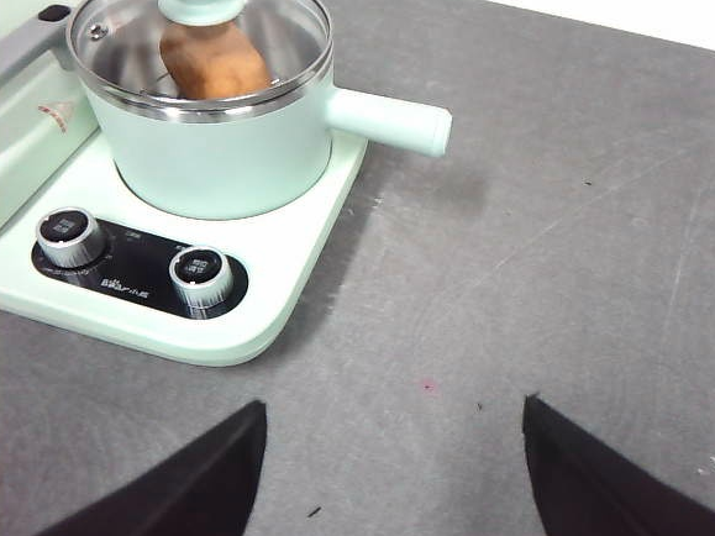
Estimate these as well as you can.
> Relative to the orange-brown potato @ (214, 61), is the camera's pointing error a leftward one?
no
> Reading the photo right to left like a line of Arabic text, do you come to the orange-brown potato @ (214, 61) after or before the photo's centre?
after
